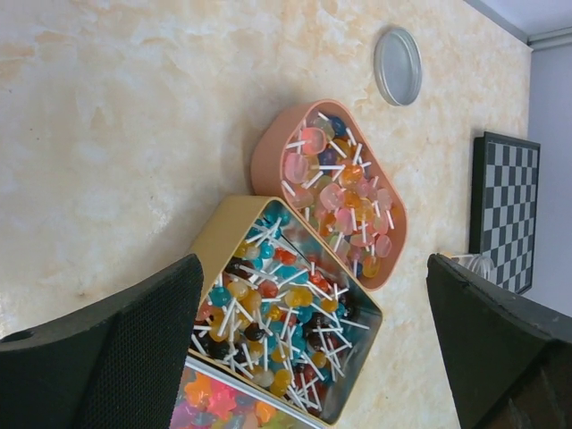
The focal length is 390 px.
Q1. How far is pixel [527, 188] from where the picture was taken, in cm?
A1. 74.8 cm

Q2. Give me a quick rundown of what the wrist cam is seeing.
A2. Two open containers full of small colorful lollipops sit on a pale marbled surface, with part of a third holding bright gummy-looking pieces at the bottom edge. A round greyish lid or dish lies near the top, and a black and white checkered board is at the right. Dark gripper fingers come in from both lower corners.

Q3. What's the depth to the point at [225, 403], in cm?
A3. 28.9 cm

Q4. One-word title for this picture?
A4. Lollipops

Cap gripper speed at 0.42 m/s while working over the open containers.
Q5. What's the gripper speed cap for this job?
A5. 0.42 m/s

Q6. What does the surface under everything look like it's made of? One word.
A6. Marble

